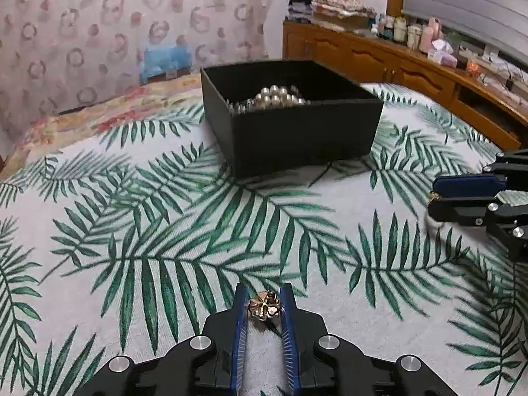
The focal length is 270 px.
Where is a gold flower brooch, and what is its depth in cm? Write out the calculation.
Pixel: (264, 306)
Opposite edges: (256, 294), (272, 318)
Span in the image = sqrt((272 - 256)^2 + (318 - 294)^2) = 29 px
True span ≈ 1.5 cm
Distance from the camera = focal length * true span / span in the image = 270 * 1.5 / 29 = 14.0 cm
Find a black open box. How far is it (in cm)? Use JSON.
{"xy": [295, 126], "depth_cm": 17.6}
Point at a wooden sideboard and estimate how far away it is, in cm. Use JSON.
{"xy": [416, 65], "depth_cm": 98.6}
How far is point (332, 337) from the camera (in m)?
0.080
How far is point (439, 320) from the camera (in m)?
0.124
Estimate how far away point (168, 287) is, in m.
0.138
